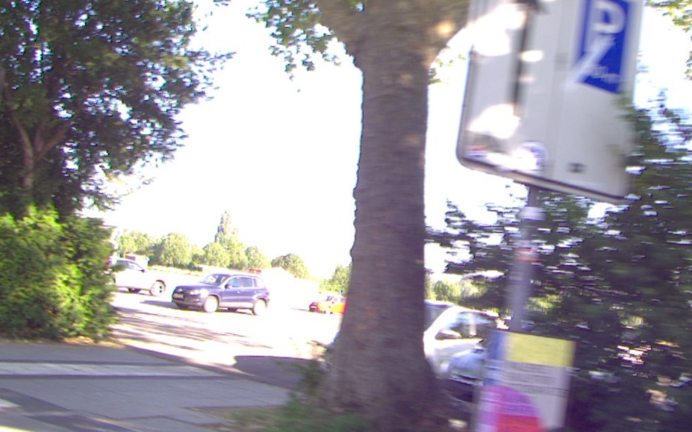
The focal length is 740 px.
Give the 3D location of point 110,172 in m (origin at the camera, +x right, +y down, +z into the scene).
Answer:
(-3.68, -0.63, 12.68)

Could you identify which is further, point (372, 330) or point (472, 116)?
point (372, 330)

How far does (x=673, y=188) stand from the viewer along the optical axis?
5.25 m

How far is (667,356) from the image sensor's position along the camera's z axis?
523cm

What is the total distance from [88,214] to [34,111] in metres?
2.48

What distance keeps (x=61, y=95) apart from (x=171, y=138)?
1.65 metres

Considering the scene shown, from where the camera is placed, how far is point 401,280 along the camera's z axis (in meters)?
6.54

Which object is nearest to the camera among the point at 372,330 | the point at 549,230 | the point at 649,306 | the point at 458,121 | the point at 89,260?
the point at 458,121

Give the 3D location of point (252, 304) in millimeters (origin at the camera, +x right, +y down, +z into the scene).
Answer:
(-3776, 3605, 31755)

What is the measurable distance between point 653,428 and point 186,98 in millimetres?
8811

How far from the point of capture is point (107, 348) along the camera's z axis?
1300 centimetres

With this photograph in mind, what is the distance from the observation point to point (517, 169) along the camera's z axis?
5044 millimetres

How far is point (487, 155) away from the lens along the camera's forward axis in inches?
198

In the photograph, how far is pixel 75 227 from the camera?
1348 cm

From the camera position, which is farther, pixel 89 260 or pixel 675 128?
pixel 89 260

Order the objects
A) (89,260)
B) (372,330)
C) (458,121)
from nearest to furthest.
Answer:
(458,121), (372,330), (89,260)

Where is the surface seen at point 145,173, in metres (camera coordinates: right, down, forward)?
(-3.29, -0.65, 13.20)

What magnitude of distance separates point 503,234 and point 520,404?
1.95m

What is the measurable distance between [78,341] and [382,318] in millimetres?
8178

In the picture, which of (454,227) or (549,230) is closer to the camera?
(549,230)

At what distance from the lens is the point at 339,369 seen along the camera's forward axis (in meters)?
6.60

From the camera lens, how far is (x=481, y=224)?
24.0 feet

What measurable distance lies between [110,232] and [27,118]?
224cm
